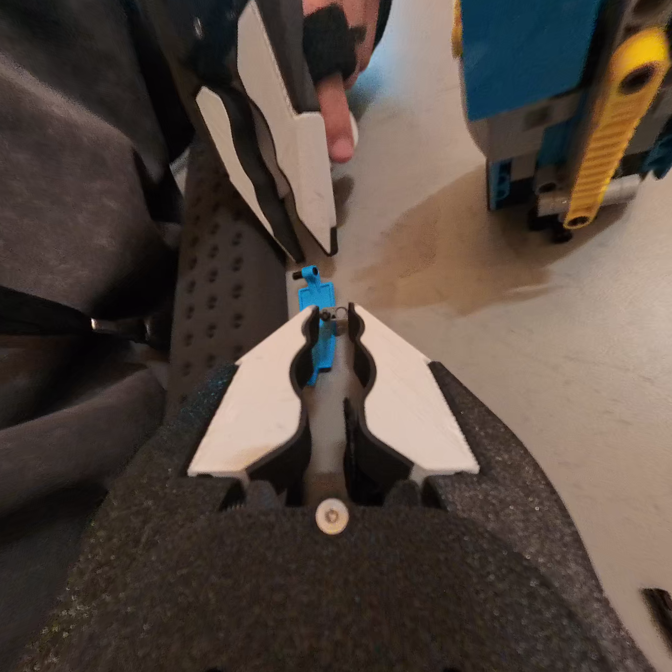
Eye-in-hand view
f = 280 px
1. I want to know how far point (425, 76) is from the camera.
Its depth is about 18.6 cm.
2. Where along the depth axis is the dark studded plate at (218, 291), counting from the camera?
Close to 19.5 cm.
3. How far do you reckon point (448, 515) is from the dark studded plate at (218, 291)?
The distance is about 18.7 cm.
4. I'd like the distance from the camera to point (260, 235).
Somewhere near 19.5 cm.
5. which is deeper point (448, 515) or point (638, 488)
Point (638, 488) is deeper.
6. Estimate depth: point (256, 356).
It's 9.7 cm away.
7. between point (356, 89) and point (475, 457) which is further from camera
The farther one is point (356, 89).
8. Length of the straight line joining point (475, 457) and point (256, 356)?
Best guess: 7.1 cm.
